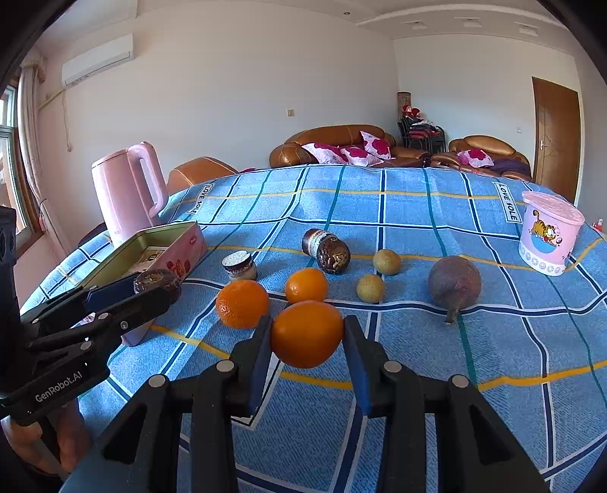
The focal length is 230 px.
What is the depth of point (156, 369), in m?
0.154
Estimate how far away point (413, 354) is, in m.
0.144
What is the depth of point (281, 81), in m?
2.153
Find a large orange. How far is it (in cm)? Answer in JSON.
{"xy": [308, 329], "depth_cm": 10.4}
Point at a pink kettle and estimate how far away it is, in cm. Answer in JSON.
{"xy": [129, 209], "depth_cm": 38.4}
